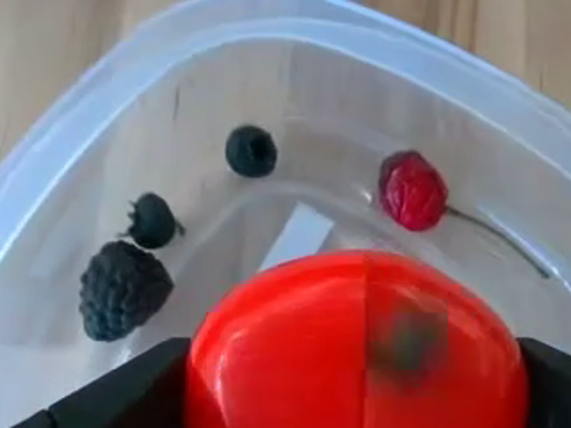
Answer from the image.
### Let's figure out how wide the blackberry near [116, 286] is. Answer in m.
0.026m

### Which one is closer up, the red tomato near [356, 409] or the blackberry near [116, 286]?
the red tomato

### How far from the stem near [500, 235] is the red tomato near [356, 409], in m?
0.111m

